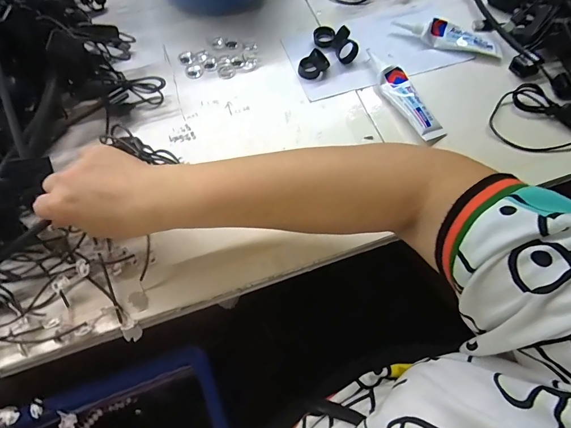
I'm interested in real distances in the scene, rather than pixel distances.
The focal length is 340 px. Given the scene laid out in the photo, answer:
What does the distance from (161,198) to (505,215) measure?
0.242m

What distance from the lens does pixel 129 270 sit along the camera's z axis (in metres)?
0.343

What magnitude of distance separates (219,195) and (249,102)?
0.633 ft

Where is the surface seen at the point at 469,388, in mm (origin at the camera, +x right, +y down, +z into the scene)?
(123, 117, 231)

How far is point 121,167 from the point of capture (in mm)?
277

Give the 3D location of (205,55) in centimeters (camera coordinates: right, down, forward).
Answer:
(-10.5, -20.9, 45.3)

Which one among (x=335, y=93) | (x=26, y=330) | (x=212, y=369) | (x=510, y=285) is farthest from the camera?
(x=212, y=369)

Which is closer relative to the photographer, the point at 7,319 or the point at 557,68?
the point at 7,319

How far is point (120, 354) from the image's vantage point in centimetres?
71.4

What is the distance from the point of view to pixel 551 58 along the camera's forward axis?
1.468 feet

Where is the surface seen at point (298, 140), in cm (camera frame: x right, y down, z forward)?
(1.5, -8.8, 41.3)

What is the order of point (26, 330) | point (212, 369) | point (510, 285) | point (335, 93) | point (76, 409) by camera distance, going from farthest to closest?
point (76, 409), point (212, 369), point (335, 93), point (26, 330), point (510, 285)

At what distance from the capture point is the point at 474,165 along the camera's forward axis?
253 mm

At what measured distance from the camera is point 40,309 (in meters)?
0.320

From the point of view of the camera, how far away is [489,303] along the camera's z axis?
0.221m

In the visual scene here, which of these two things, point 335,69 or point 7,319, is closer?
point 7,319

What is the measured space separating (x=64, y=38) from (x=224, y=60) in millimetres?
176

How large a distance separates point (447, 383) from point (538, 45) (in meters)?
0.440

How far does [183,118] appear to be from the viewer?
418 millimetres

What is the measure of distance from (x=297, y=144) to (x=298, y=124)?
0.027 metres

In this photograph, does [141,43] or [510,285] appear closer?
[510,285]

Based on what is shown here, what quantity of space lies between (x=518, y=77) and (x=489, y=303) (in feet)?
1.205

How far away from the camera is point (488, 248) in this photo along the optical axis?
212 mm
